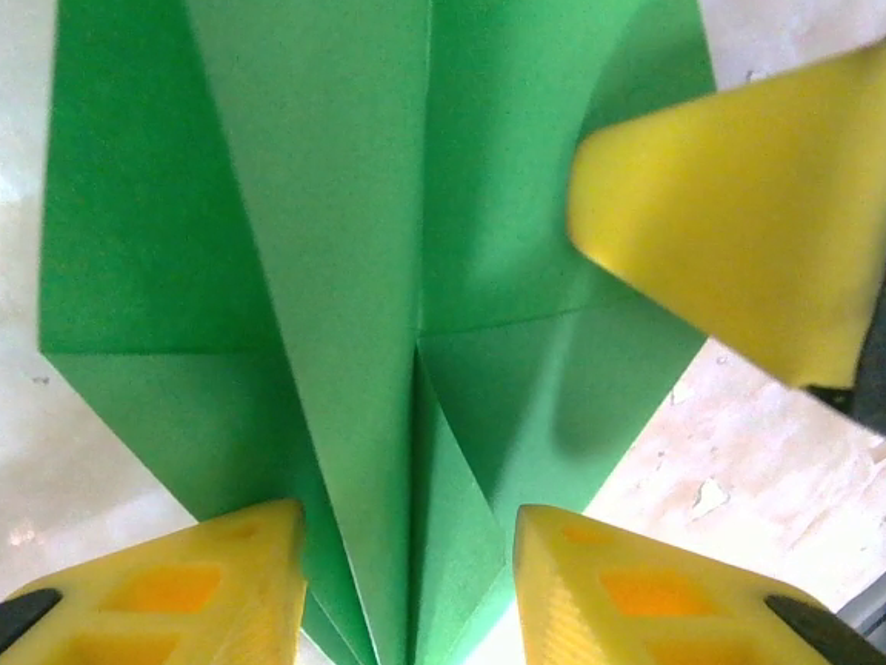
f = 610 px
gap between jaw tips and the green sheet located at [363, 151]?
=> The separation between the fingertips and the green sheet measures 0.057 meters.
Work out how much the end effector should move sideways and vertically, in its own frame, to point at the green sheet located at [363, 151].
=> To line the gripper up with the green sheet located at [363, 151] in its own frame, it should move 0.007 meters left and 0.056 meters up.
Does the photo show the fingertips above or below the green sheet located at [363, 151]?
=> The fingertips appear below the green sheet located at [363, 151] in the photo.
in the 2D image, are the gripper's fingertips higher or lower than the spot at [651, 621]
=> In the 2D image, the gripper's fingertips appear higher than the spot at [651, 621].
